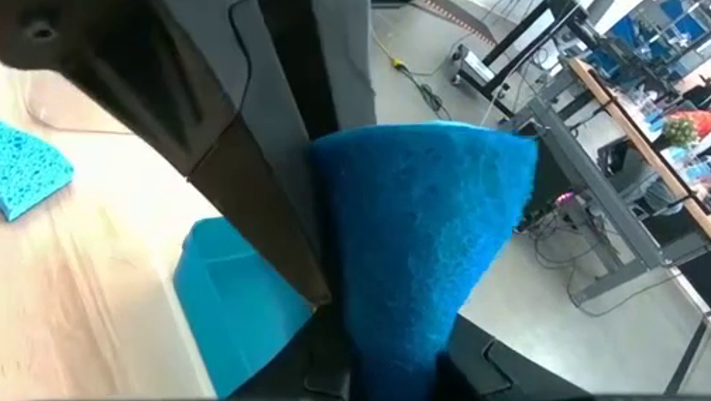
Order pixel (x=98, y=295) and pixel (x=501, y=312) by distance to the camera: which is closest?
A: pixel (x=501, y=312) B: pixel (x=98, y=295)
B
Camera-to-pixel (x=686, y=379) range?
A: 10 feet B: 7 feet C: 16 feet D: 24 feet
A
How far does the camera sit from pixel (x=443, y=76)?
A: 7 feet B: 12 feet
B
From where this photo was taken, how far away is pixel (x=102, y=391)? No need to be exact.
1 foot
Looking at this photo, what's the depth of pixel (x=608, y=132)?
A: 11 feet B: 5 feet
A
distance from camera to pixel (x=490, y=108)?
A: 6 feet B: 12 feet
B
